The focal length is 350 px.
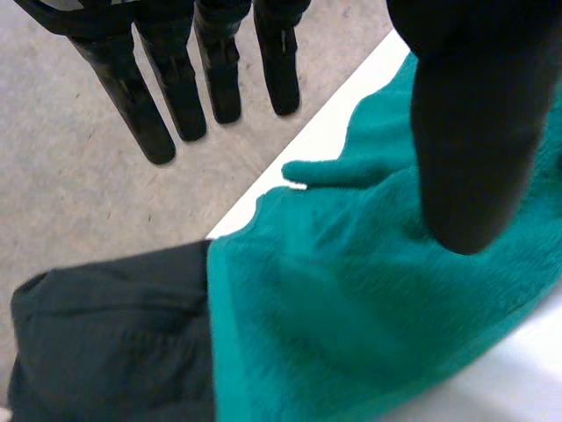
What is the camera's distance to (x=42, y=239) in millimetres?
546

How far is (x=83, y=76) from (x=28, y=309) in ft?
1.517

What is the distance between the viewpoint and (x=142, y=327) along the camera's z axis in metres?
0.237

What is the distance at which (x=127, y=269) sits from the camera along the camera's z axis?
0.943 ft

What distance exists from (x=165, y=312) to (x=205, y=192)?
0.427m

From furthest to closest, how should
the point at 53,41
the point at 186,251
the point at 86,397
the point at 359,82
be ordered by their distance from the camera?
the point at 359,82
the point at 53,41
the point at 186,251
the point at 86,397

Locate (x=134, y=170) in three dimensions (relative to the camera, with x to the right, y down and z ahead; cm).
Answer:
(-25.7, -7.5, 60.1)

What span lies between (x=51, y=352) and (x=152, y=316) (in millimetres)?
63

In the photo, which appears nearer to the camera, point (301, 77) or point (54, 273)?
point (54, 273)

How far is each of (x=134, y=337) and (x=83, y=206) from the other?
0.420 m

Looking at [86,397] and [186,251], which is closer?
[86,397]

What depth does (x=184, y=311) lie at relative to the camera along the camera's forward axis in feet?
0.850

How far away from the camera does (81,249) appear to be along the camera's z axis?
570 millimetres

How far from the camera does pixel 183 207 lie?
640mm

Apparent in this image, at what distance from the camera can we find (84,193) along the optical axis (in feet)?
1.868

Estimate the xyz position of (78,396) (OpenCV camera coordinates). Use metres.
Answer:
(-0.125, 0.113, 0.210)

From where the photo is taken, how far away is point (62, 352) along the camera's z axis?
0.717 feet

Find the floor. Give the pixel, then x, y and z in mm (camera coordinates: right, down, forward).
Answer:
(79, 203), at (-335, -17, 567)
